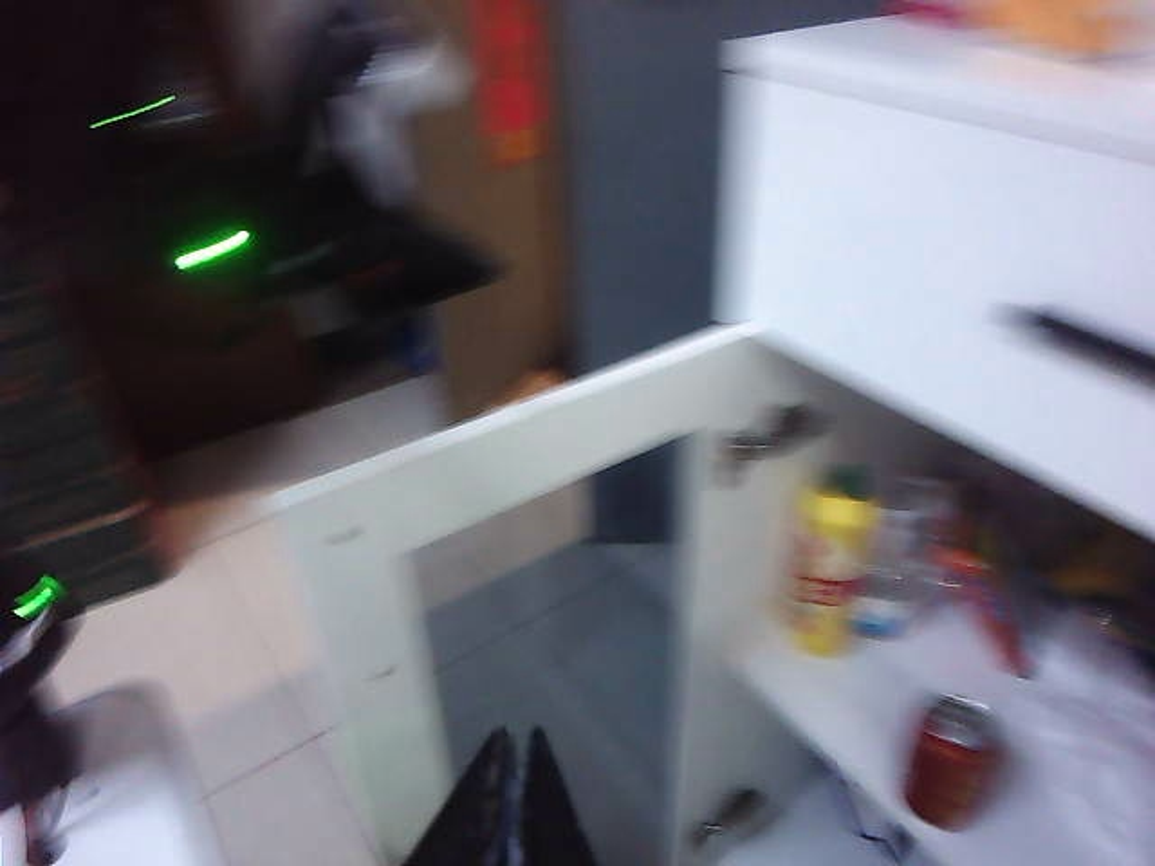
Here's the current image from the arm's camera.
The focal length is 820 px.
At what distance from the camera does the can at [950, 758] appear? approximately 26.5 inches
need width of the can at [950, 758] approximately 2.8 inches
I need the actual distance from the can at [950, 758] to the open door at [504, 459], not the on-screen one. approximately 17.6 inches
